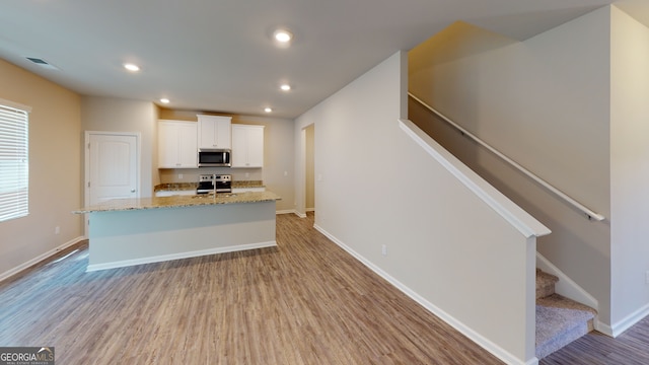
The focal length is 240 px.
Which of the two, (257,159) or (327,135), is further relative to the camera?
(257,159)

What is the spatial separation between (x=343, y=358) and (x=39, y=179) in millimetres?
4751

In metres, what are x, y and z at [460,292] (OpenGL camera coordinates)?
(1.18, -0.95, -2.10)

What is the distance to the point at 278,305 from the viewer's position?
245 centimetres

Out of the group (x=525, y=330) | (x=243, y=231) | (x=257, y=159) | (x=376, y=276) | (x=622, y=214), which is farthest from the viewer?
(x=257, y=159)

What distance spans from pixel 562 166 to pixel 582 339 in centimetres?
148

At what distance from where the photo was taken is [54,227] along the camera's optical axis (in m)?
3.82

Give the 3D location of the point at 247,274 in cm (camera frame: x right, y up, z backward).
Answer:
(-99, -119, -315)

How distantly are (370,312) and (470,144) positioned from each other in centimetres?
237

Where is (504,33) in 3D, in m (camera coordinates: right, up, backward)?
(1.80, 1.48, -2.43)

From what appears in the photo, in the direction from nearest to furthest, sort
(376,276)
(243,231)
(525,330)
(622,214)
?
(525,330), (622,214), (376,276), (243,231)

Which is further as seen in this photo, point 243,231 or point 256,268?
point 243,231

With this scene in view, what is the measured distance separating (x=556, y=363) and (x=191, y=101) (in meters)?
6.11

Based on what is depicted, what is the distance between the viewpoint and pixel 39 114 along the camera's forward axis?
350 cm

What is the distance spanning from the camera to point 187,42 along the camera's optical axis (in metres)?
2.50

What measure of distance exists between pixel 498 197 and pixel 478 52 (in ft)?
6.90

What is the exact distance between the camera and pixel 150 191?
490cm

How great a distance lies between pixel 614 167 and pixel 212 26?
371 cm

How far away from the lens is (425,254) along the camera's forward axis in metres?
2.45

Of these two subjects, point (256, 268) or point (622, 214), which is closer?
point (622, 214)

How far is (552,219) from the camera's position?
7.79 feet

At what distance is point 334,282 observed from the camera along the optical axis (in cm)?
294

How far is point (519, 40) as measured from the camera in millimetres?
2537
